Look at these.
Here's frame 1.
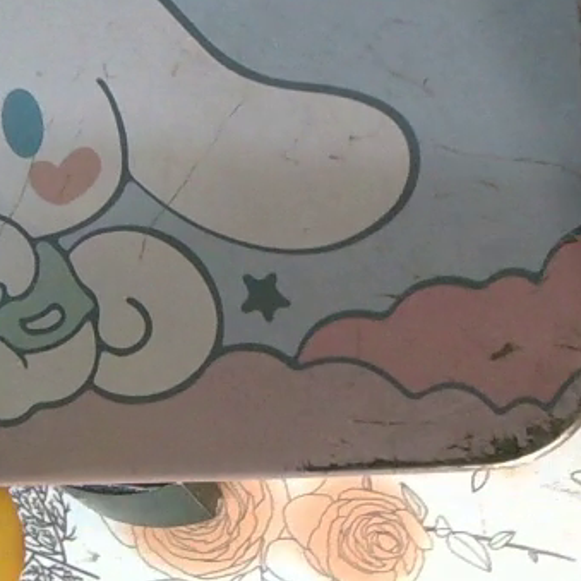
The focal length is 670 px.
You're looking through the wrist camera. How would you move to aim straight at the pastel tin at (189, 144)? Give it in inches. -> 0.8 inches left and 2.0 inches up should do it.
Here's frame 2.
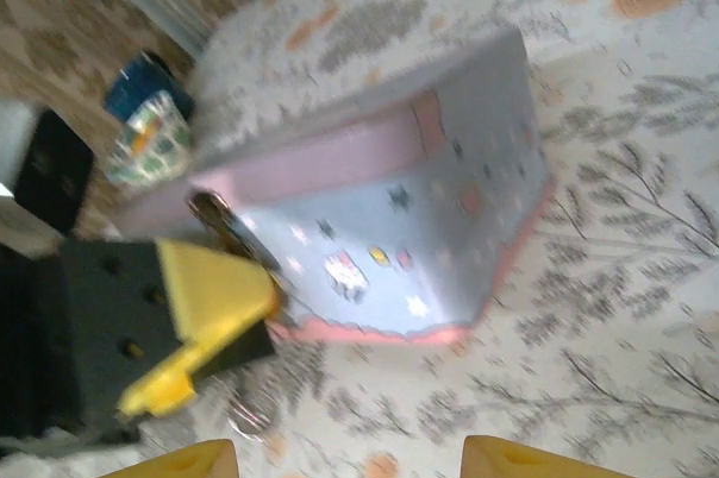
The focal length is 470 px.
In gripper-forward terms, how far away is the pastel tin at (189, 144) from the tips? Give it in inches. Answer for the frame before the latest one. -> About 0.3 inches along the axis.
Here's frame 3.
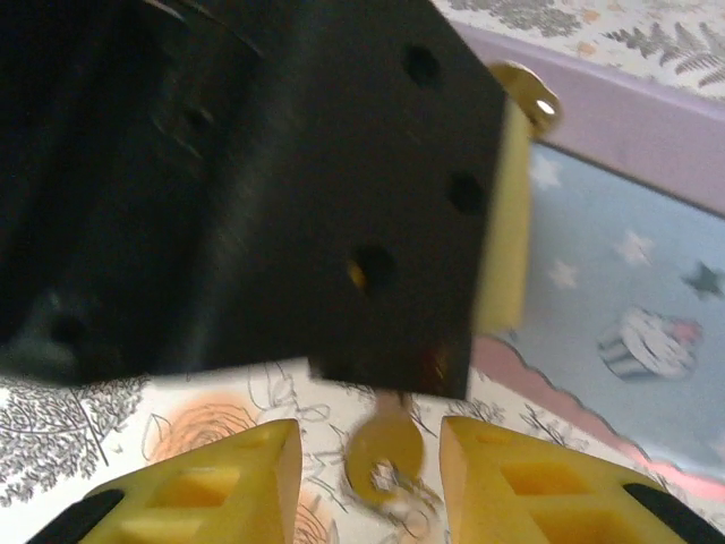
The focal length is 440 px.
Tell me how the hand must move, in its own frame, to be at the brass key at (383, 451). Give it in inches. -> 0.2 inches right, 2.1 inches down and 1.8 inches forward, gripper frame.
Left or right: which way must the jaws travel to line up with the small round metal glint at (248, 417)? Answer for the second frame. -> Should be left.
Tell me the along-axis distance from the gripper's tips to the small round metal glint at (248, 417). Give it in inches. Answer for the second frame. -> The small round metal glint at (248, 417) is 6.2 inches ahead.
